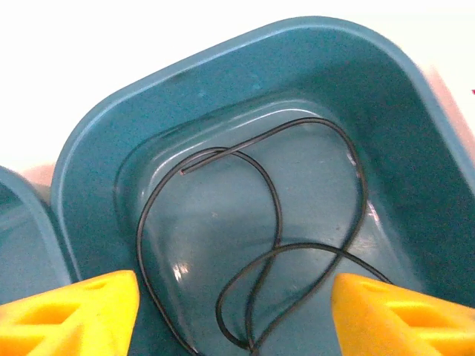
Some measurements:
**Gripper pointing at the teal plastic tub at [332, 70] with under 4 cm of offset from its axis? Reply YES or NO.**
NO

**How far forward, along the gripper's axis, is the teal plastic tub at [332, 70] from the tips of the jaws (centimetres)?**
8.4 cm

